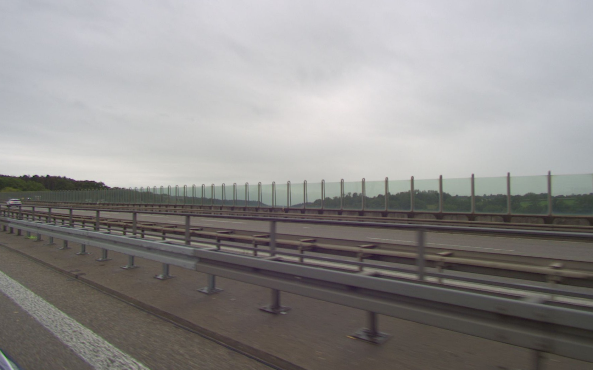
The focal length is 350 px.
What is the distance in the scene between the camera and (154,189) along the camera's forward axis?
50315 mm

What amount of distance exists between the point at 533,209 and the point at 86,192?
2843 inches

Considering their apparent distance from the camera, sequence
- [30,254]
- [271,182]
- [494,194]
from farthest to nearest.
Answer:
[271,182] → [494,194] → [30,254]

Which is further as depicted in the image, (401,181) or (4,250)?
(401,181)

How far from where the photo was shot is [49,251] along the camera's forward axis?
29.9 feet

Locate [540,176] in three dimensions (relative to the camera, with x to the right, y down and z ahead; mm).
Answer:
(13978, -443, 20552)

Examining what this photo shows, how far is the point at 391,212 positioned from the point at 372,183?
2.76 metres

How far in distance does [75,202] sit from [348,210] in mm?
65674

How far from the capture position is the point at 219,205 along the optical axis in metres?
39.7

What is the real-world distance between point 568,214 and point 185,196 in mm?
38752

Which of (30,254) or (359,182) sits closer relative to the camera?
(30,254)

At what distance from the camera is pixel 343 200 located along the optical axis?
2917 cm

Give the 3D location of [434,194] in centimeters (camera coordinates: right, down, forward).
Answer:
(945, 62, 2452)

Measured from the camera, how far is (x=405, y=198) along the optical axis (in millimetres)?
25846

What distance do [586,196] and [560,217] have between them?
1588 mm

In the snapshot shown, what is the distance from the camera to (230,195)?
38921mm

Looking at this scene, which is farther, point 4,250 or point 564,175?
point 564,175

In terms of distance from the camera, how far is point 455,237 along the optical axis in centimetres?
1865

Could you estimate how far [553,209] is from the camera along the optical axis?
790 inches

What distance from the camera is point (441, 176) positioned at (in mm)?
24324

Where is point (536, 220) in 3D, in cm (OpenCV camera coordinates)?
(1372, 197, 2044)

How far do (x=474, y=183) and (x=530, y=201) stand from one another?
319cm

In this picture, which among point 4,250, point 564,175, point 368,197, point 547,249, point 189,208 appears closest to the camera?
point 4,250
